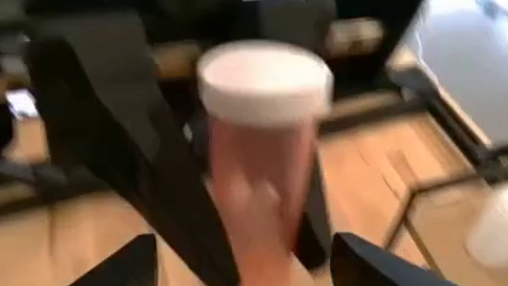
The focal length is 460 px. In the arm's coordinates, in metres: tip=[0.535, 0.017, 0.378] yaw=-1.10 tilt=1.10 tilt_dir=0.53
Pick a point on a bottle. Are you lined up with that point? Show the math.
Bottle: pixel (263, 187)
Where the gripper would land if lowered vertically: (252, 253)
Offset right in the picture ≈ 0.004 m
Offset up in the picture ≈ 0.007 m
Picture right, in the arm's axes = (cos(yaw), sin(yaw)) = (cos(-1.10), sin(-1.10)) = (0.454, -0.891)
Picture up, in the arm's axes = (-sin(yaw), cos(yaw)) = (0.891, 0.454)
Move = offset right × picture right + offset up × picture up = 0.004 × (0.454, -0.891) + 0.007 × (0.891, 0.454) = (0.008, 0.000) m
New position = tip + move = (0.535, 0.017) + (0.008, 0.000) = (0.543, 0.017) m
Length of the move = √(0.008² + 0.000²) = 0.008 m
Lined up (within 0.02 m)? 0.008 < 0.02, so yes
